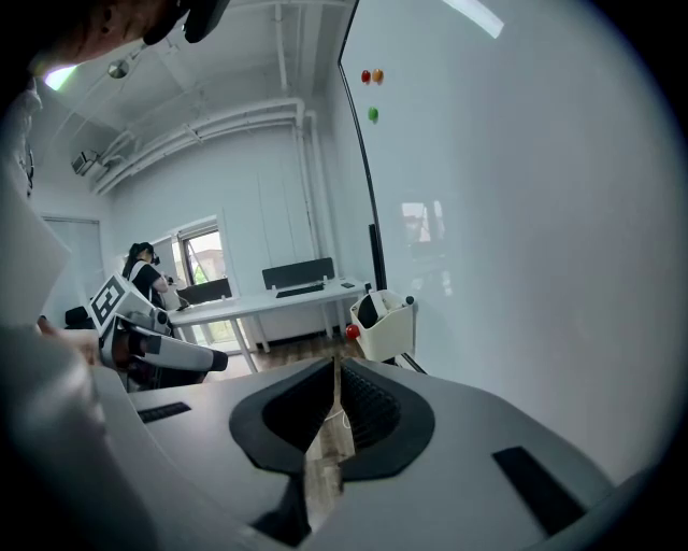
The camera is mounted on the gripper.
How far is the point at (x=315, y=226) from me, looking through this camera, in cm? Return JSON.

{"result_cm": 186.2}

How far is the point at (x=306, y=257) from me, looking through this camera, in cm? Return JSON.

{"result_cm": 190.8}

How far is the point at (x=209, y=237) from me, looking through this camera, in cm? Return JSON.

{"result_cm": 181.0}

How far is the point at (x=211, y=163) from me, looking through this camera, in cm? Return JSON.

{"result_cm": 145.9}

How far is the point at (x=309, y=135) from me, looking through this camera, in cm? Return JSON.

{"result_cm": 165.5}

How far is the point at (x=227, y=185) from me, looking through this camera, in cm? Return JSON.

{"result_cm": 157.0}

